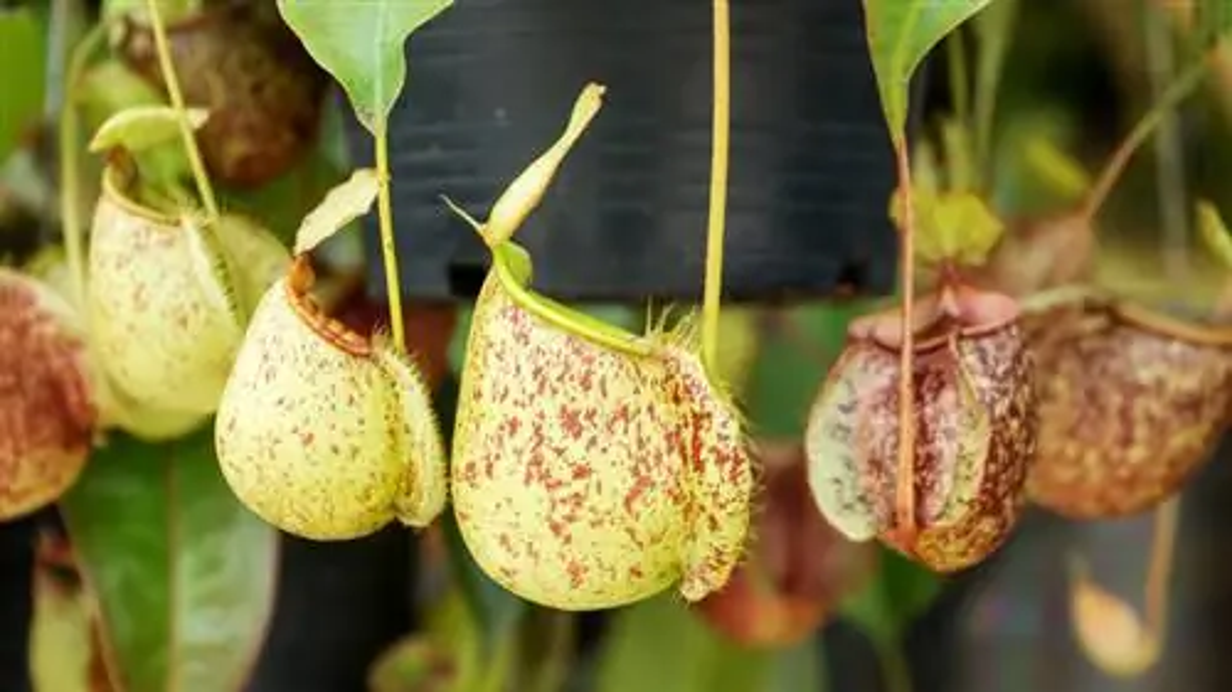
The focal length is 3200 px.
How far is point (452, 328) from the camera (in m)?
0.772
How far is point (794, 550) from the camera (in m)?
0.786
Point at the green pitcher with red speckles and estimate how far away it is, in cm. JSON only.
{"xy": [590, 439], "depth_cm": 55.4}
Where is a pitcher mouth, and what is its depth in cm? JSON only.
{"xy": [940, 318], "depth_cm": 60.7}
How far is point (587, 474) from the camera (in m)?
0.553
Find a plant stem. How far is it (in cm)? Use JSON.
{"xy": [905, 355], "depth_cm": 57.6}
